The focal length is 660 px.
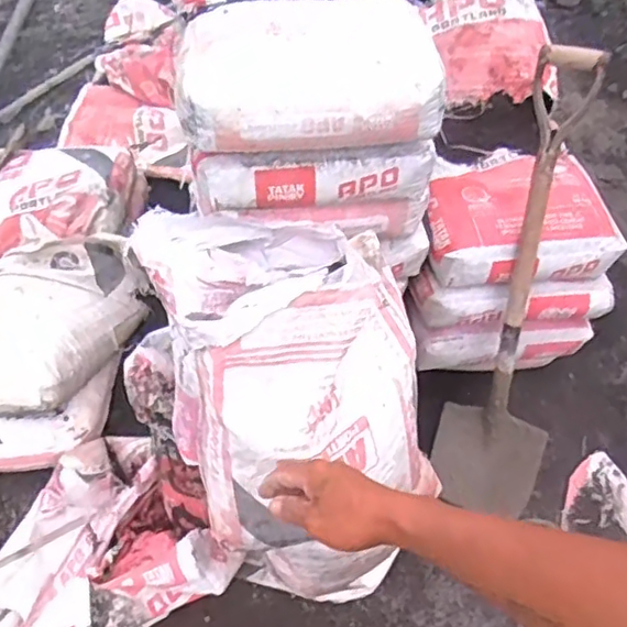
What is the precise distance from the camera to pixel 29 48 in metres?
2.04

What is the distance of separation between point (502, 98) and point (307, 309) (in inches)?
28.34

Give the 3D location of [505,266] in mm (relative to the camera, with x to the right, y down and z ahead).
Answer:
(345, -84, 1183)

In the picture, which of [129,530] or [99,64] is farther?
[99,64]

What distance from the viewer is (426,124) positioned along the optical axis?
941 mm

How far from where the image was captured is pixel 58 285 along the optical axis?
1433mm

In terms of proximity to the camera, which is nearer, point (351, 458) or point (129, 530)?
point (351, 458)

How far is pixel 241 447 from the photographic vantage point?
90.5 centimetres

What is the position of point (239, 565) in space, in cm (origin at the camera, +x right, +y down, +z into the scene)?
(-13.7, 46.7, 120.6)

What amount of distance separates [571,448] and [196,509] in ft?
2.52

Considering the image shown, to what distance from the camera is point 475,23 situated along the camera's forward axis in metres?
1.34

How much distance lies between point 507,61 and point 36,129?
1.33 m

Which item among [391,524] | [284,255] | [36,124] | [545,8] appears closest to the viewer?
[391,524]

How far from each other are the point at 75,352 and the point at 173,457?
324 millimetres

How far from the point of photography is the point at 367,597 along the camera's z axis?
4.047 feet

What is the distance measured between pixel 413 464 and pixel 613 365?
64.1cm

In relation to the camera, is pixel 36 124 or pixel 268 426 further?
pixel 36 124

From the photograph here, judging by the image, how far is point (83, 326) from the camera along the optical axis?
136.6 cm

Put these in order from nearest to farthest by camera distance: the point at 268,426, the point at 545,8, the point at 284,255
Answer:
the point at 268,426 < the point at 284,255 < the point at 545,8

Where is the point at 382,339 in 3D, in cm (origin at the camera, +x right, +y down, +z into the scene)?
(10.8, 4.1, 103.1)

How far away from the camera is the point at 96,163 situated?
1581 millimetres

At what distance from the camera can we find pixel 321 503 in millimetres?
534

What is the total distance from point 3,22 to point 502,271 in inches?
74.29
